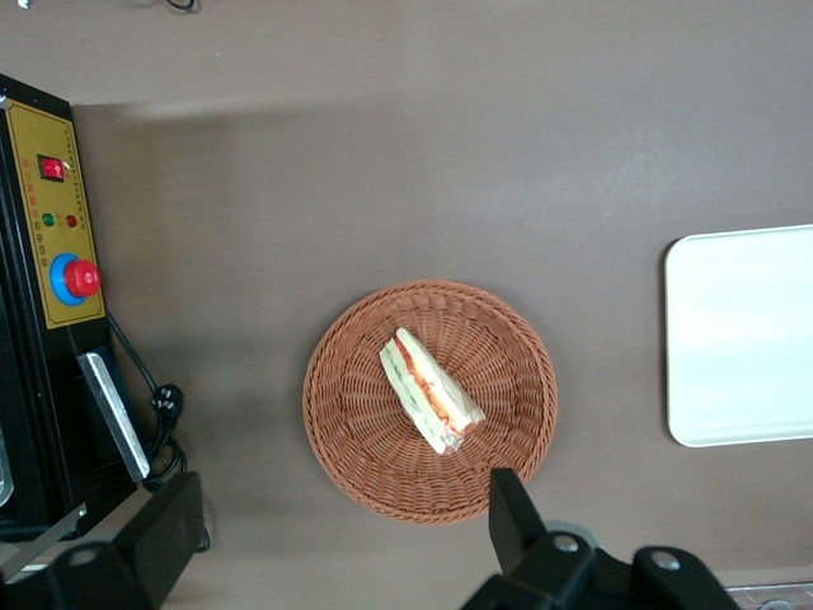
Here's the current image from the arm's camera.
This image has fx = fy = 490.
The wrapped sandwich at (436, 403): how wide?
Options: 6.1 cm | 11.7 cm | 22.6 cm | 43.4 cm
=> 6.1 cm
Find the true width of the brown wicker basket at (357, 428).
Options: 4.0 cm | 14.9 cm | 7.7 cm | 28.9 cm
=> 28.9 cm
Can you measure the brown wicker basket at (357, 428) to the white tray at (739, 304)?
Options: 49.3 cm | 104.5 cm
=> 49.3 cm
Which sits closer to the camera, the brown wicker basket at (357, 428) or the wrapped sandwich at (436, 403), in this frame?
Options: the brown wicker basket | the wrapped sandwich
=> the wrapped sandwich
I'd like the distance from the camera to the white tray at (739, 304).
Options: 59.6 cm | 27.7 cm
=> 59.6 cm
